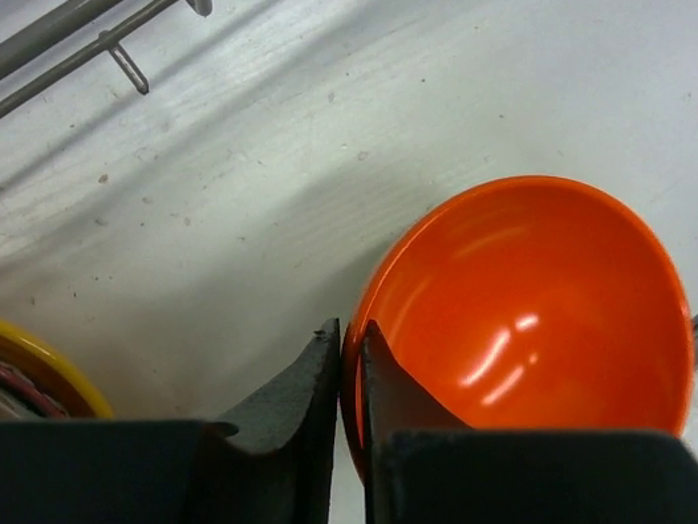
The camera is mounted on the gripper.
**Question:** how far away is the point at (591, 254) from the camera in this shot
Use cm.
**Answer:** 16.1

**Question:** What depth would a depth sensor at the camera report for the point at (52, 174) (cm)?
**Answer:** 18.0

**Question:** In this picture, how far from the camera is the point at (605, 405) (cm)?
**Answer:** 16.7

**Question:** camera to the point at (364, 238) distance pls
Use cm.
**Answer:** 20.5

**Question:** the depth at the point at (41, 189) (cm)?
**Answer:** 18.0

**Question:** What's the depth to the point at (206, 348) (cm)?
**Answer:** 19.6

**Question:** How far is the point at (228, 329) from me, looking through this camera (cm)?
**Answer:** 19.7

